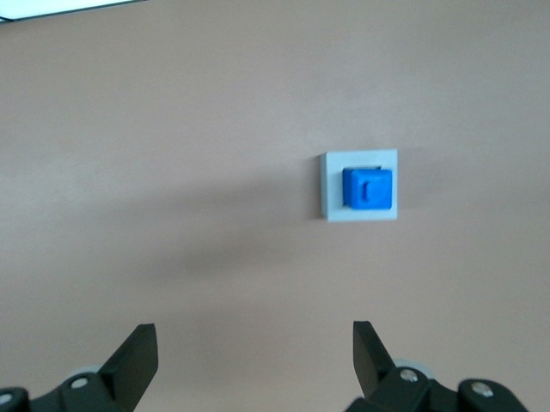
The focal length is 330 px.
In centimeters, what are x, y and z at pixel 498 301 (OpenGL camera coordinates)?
(35.0, -15.2, -52.4)

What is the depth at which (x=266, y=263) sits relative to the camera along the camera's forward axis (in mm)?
526

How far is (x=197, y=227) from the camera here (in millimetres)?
521

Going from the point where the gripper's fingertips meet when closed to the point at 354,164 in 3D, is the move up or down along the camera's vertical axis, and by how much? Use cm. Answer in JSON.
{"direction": "up", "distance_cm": 10.8}

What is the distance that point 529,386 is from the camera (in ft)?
1.776

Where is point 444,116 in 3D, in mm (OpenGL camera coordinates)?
(247, 135, -490)

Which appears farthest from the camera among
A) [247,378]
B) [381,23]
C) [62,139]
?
[247,378]

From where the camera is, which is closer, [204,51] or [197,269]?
[204,51]

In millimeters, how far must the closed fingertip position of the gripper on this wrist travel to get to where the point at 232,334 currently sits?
423

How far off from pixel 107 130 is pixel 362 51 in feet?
1.312

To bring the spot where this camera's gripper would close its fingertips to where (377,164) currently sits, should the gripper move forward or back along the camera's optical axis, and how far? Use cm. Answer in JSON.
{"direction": "forward", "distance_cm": 27.3}

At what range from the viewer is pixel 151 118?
50.1 cm

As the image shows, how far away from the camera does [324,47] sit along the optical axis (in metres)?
0.481

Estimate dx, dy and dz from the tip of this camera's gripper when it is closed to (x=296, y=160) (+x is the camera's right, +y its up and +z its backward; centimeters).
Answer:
(3.7, 12.3, -34.9)

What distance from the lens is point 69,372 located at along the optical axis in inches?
21.98

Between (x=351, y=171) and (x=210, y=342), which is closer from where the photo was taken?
(x=351, y=171)

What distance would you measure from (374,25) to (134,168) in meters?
0.417

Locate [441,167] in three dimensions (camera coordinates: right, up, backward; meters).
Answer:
(0.246, 0.059, -0.500)

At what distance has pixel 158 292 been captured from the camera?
0.536 m

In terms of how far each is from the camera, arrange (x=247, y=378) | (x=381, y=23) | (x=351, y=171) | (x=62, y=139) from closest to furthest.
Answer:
(x=351, y=171), (x=381, y=23), (x=62, y=139), (x=247, y=378)

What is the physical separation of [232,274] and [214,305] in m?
0.062

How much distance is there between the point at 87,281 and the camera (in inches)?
21.15

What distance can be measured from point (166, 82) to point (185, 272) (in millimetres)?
295

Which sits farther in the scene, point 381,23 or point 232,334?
point 232,334

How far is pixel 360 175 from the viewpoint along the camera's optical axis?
380 mm

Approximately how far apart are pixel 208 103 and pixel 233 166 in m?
0.100
